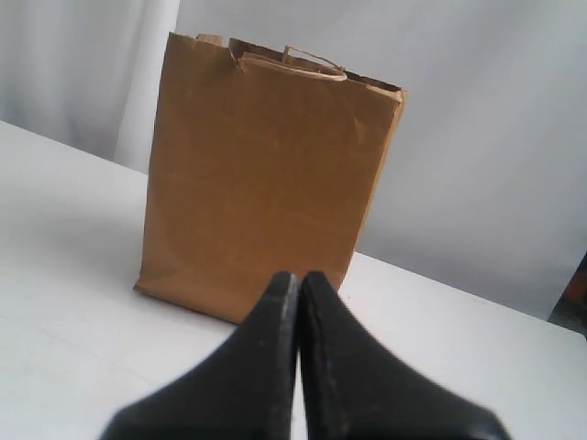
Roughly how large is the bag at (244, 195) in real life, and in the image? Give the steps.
Actual size ≈ 29.7 cm
Endpoints: (205, 313), (291, 56)
Size in the image = √((291 - 205)² + (313 - 56)²) = 271 px
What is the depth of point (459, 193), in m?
0.727
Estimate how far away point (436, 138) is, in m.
0.715
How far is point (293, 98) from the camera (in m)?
0.373
